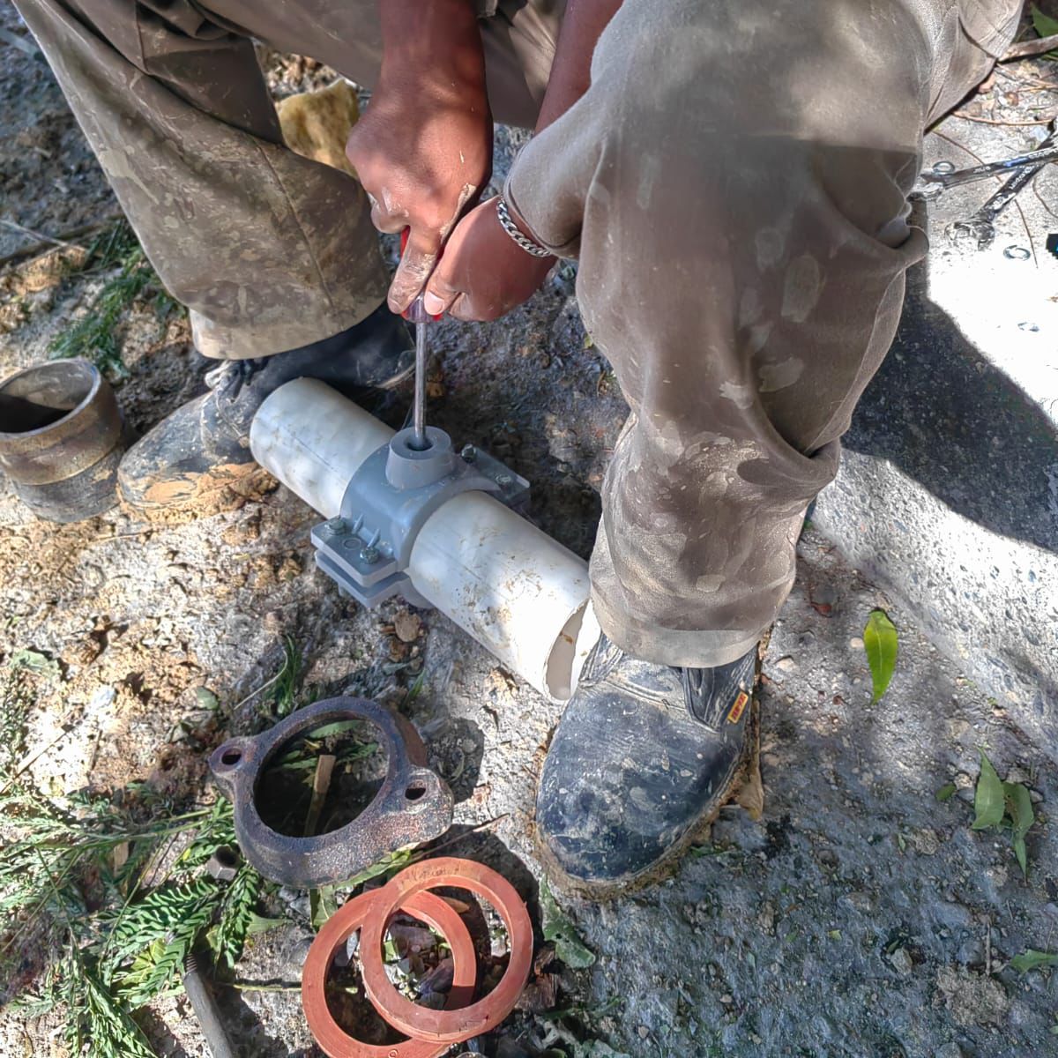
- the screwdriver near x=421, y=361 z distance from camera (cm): 91
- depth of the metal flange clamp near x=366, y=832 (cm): 83
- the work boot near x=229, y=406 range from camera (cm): 106
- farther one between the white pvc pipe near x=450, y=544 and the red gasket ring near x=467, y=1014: white pvc pipe
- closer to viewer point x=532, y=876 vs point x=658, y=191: point x=658, y=191
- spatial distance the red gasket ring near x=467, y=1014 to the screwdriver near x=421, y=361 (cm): 39
